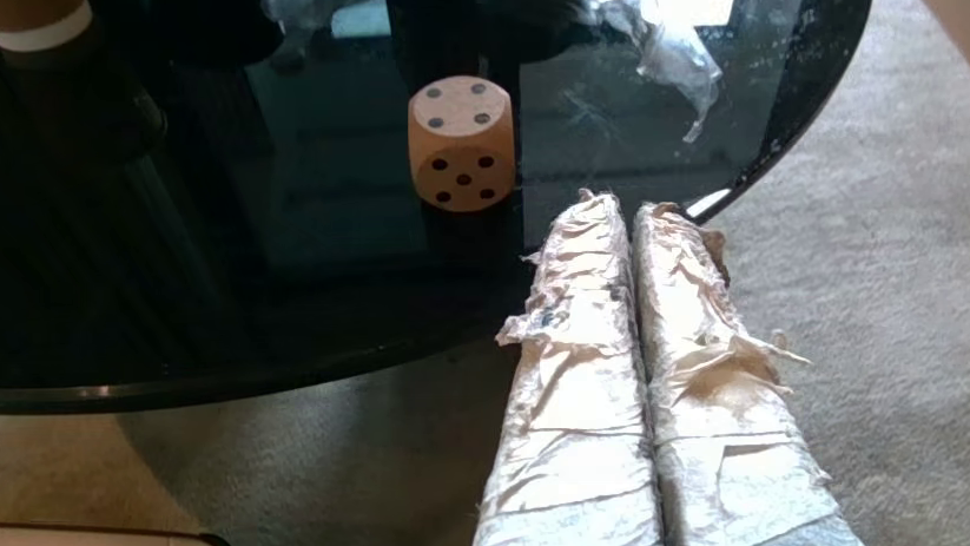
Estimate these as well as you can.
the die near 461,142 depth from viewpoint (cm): 35
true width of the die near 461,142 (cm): 5
